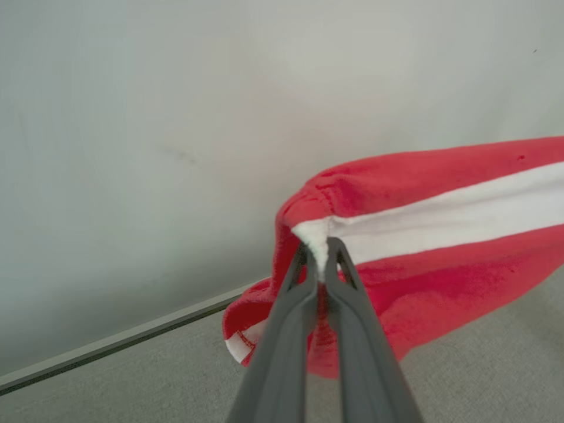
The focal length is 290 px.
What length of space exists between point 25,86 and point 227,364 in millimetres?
254

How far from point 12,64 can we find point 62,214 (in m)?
0.14

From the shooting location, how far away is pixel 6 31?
0.17 meters

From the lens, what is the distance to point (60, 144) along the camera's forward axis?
0.760 feet

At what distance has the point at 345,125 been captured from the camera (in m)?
0.33

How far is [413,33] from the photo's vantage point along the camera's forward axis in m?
0.26

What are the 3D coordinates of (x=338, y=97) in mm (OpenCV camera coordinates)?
(57, -118, 292)

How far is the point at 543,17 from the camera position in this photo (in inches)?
11.98

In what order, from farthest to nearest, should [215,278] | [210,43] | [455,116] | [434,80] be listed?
[215,278], [455,116], [434,80], [210,43]

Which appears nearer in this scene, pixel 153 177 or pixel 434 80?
pixel 153 177

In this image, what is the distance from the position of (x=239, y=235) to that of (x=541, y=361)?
38.9 centimetres

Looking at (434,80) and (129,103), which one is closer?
(129,103)

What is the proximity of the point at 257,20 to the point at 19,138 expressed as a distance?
0.19m

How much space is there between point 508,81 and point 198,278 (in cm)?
54.8

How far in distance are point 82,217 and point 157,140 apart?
11.2cm

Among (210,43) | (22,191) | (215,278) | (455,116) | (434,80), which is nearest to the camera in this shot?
(210,43)

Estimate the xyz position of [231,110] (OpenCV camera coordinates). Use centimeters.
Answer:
(-4.5, -9.0, 26.2)

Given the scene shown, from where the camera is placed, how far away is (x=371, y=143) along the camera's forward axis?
0.37 meters

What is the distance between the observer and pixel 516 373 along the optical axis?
26.9 centimetres

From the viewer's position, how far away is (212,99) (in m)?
0.25

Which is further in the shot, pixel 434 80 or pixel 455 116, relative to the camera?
pixel 455 116

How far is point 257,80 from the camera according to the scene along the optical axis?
9.74 inches

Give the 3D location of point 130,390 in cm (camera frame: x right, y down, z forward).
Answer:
(-12.4, 14.7, 24.8)
